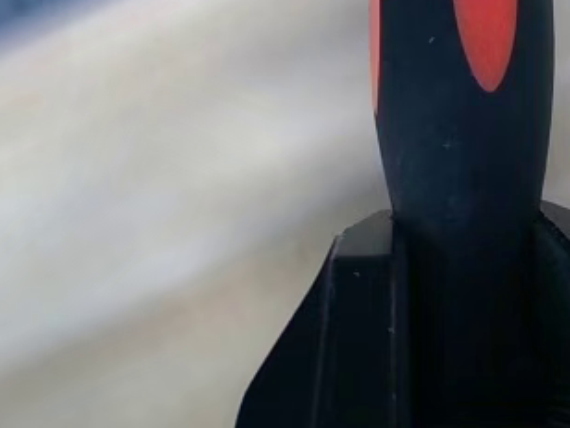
Query: depth of the spot at 504,373
Tell me briefly.
Result: It's 80 millimeters away.
Query: Can you tell how much farther the camera is from the spot at 180,297 than from the spot at 404,102? Tell me briefly.
Result: My estimate is 110 millimeters.
Query: So how far away from us is the spot at 191,50 in this picture? Tell me briefly.
Result: That's 226 millimeters.
Query: Which one is deeper in the image, the spot at 248,415 or the spot at 393,182? Tell me briefly.
Result: The spot at 393,182 is further.
Query: the depth at the spot at 435,176? Tell me briefly.
Result: About 85 millimeters from the camera.
Query: Tell me the distance between the spot at 435,176 and the spot at 248,415. Tell me briefly.
Result: Around 35 millimeters.
